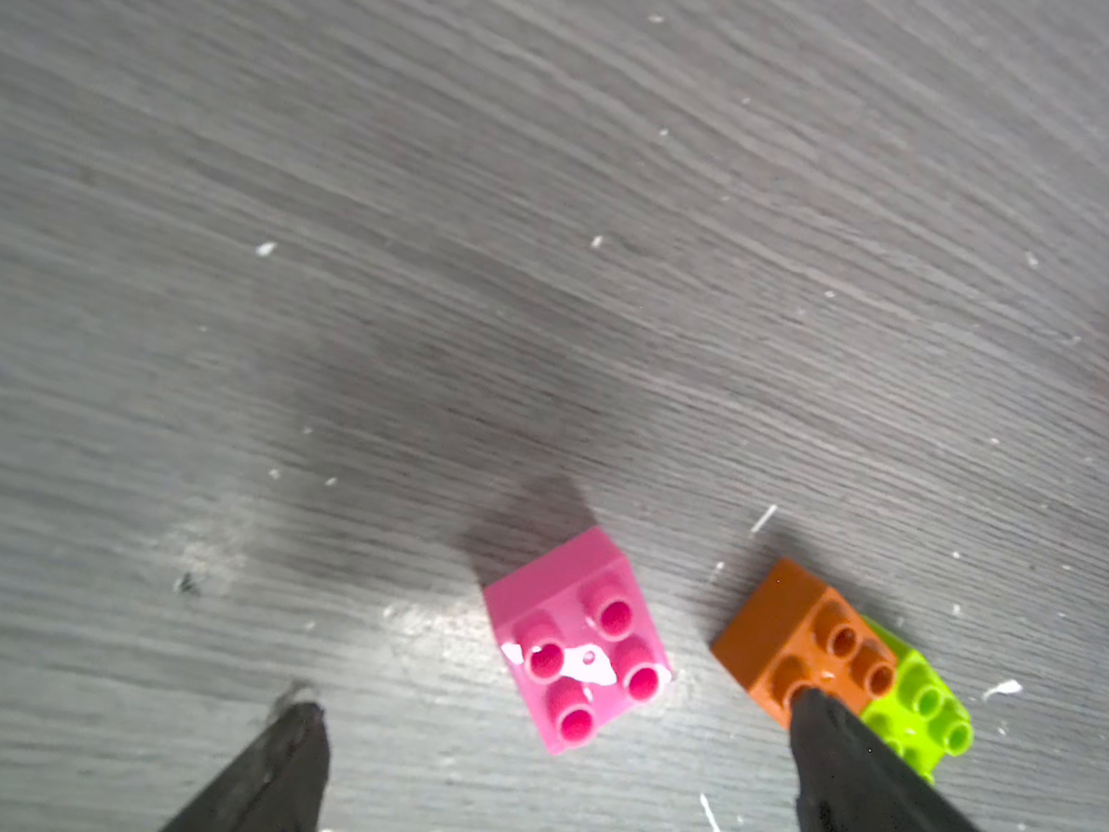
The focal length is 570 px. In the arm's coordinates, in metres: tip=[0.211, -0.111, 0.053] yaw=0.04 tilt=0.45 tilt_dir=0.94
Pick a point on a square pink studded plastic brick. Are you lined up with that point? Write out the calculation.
Square pink studded plastic brick: pixel (575, 632)
Spot straight below the gripper: (525, 674)
Gap right in the picture ≈ 0.011 m
Gap up in the picture ≈ 0.007 m
Picture right, in the arm's axes = (cos(yaw), sin(yaw)) = (cos(0.04), sin(0.04)) = (0.999, 0.040)
Picture up, in the arm's axes = (-sin(yaw), cos(yaw)) = (-0.040, 0.999)
Move = gap right · picture right + gap up · picture up = 0.011 · (0.999, 0.040) + 0.007 · (-0.040, 0.999) = (0.011, 0.007) m
Goal = tip + move = (0.211, -0.111) + (0.011, 0.007) = (0.222, -0.104) m
Length of the move = √(0.011² + 0.007²) = 0.013 m
Lined up (within 0.02 m)? 0.013 < 0.02, so yes
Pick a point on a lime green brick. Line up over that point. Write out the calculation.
Lime green brick: pixel (922, 720)
Spot straight below the gripper: (525, 674)
Gap right in the picture ≈ 0.106 m
Gap up in the picture ≈ -0.030 m
Picture right, in the arm's axes = (cos(yaw), sin(yaw)) = (cos(0.04), sin(0.04)) = (0.999, 0.040)
Picture up, in the arm's axes = (-sin(yaw), cos(yaw)) = (-0.040, 0.999)
Move = gap right · picture right + gap up · picture up = 0.106 · (0.999, 0.040) + (-0.030) · (-0.040, 0.999) = (0.107, -0.026) m
Goal = tip + move = (0.211, -0.111) + (0.107, -0.026) = (0.318, -0.137) m
Length of the move = √(0.107² + (-0.026)²) = 0.110 m
Already lined up (within 0.02 m)? 0.110 ≥ 0.02, so no
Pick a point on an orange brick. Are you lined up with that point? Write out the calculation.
Orange brick: pixel (797, 642)
Spot straight below the gripper: (525, 674)
Gap right in the picture ≈ 0.066 m
Gap up in the picture ≈ -0.004 m
Picture right, in the arm's axes = (cos(yaw), sin(yaw)) = (cos(0.04), sin(0.04)) = (0.999, 0.040)
Picture up, in the arm's axes = (-sin(yaw), cos(yaw)) = (-0.040, 0.999)
Move = gap right · picture right + gap up · picture up = 0.066 · (0.999, 0.040) + (-0.004) · (-0.040, 0.999) = (0.066, -0.001) m
Goal = tip + move = (0.211, -0.111) + (0.066, -0.001) = (0.277, -0.112) m
Length of the move = √(0.066² + (-0.001)²) = 0.066 m
Lined up (within 0.02 m)? 0.066 ≥ 0.02, so no
